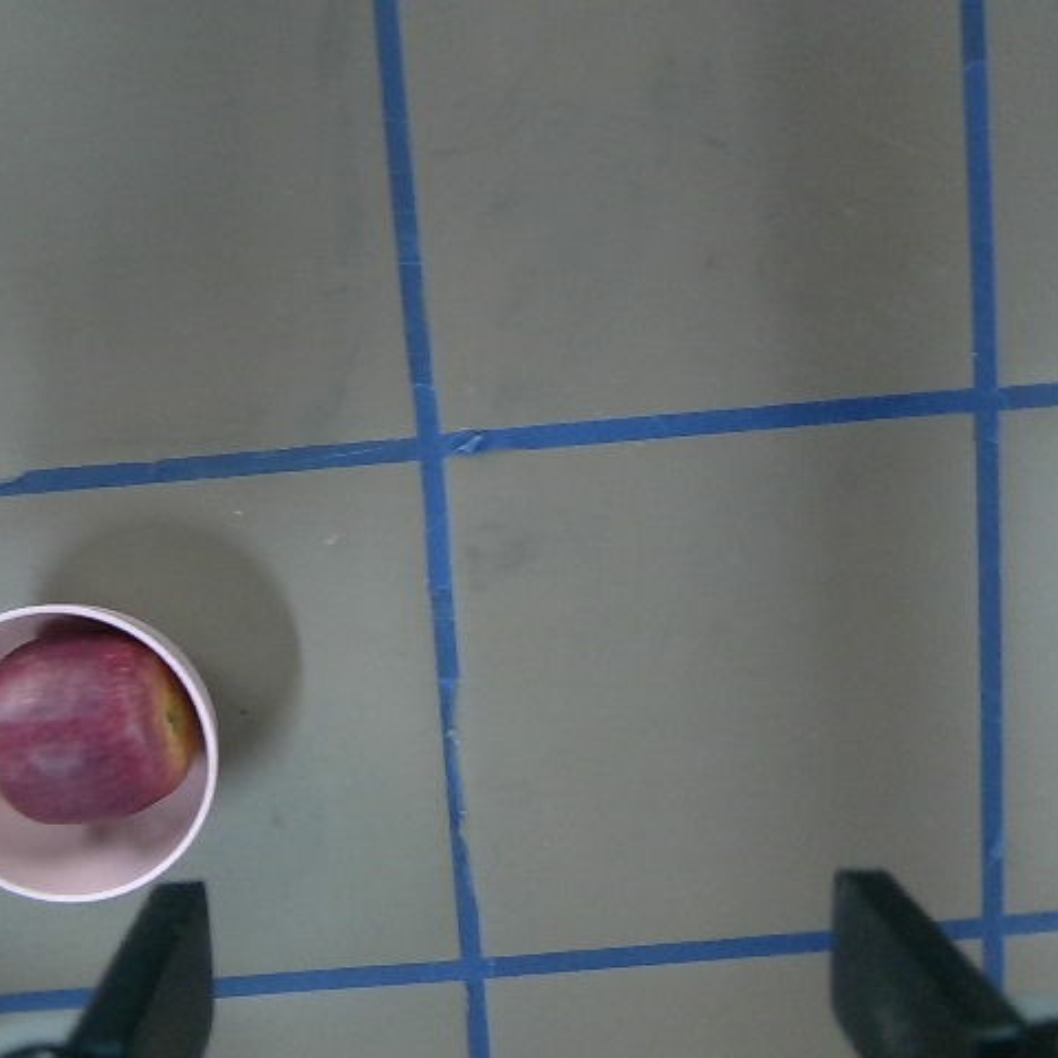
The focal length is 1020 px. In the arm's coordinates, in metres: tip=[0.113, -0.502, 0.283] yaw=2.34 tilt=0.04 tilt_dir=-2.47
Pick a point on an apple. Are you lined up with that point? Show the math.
Apple: pixel (89, 715)
Spot straight below the gripper: (470, 623)
Offset right in the picture ≈ -0.146 m
Offset up in the picture ≈ -0.023 m
Picture right, in the arm's axes = (cos(yaw), sin(yaw)) = (cos(2.34), sin(2.34)) = (-0.696, 0.718)
Picture up, in the arm's axes = (-sin(yaw), cos(yaw)) = (-0.718, -0.696)
Move = offset right · picture right + offset up · picture up = -0.146 · (-0.696, 0.718) + (-0.023) · (-0.718, -0.696) = (0.118, -0.089) m
Goal = tip + move = (0.113, -0.502) + (0.118, -0.089) = (0.231, -0.591) m
Distance to move = √(0.118² + (-0.089)²) = 0.148 m
Lined up (within 0.02 m)? 0.148 ≥ 0.02, so no
